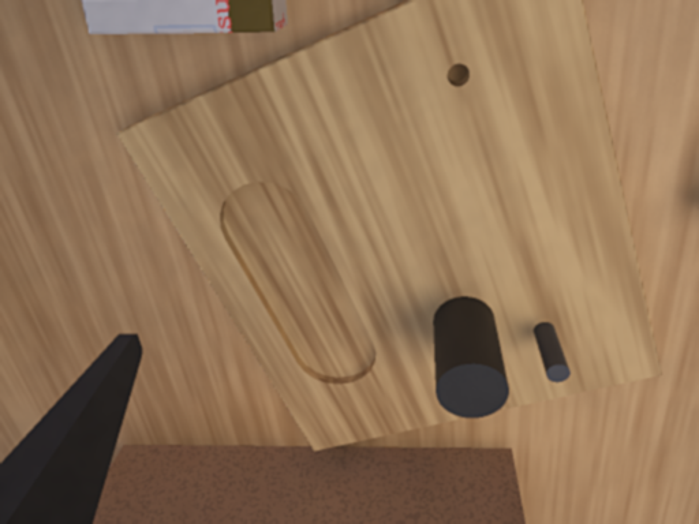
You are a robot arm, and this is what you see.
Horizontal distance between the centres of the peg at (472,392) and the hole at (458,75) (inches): 3.3 inches
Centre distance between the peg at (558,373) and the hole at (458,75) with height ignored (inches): 3.6 inches
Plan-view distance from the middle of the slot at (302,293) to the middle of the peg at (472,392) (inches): 2.3 inches
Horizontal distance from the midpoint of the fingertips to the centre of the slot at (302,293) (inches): 2.4 inches
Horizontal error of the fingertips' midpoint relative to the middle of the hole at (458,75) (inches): 1.2 inches
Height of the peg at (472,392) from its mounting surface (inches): 1.4 inches
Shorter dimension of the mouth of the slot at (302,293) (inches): 1.2 inches
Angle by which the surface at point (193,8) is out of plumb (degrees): 90 degrees
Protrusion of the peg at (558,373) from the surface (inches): 0.9 inches
